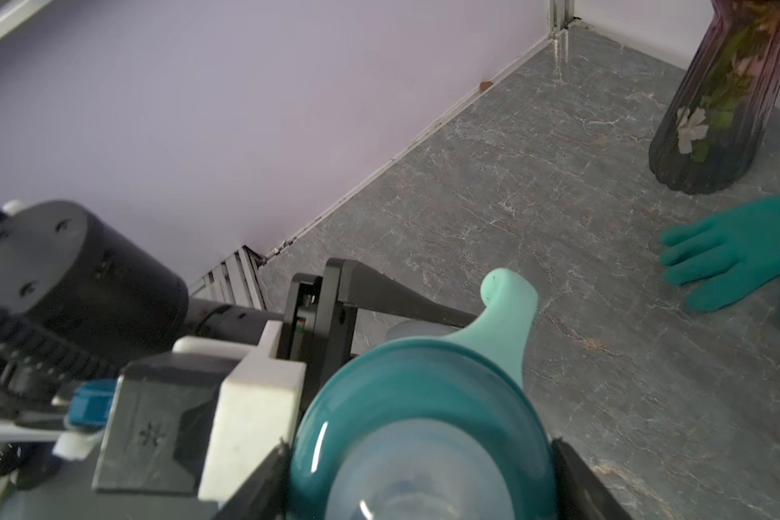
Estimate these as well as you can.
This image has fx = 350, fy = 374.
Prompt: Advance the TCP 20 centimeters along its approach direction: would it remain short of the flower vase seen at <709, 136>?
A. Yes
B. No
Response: A.

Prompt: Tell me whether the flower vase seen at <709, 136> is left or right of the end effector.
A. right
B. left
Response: A.

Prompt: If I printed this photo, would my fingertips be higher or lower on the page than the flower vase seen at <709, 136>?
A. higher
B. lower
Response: B.

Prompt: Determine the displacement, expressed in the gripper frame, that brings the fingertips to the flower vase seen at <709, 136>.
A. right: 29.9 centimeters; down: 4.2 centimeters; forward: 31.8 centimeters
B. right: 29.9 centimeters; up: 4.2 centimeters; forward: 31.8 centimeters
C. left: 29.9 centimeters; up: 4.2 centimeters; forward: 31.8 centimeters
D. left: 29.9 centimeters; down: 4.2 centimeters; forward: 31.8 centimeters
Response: B.

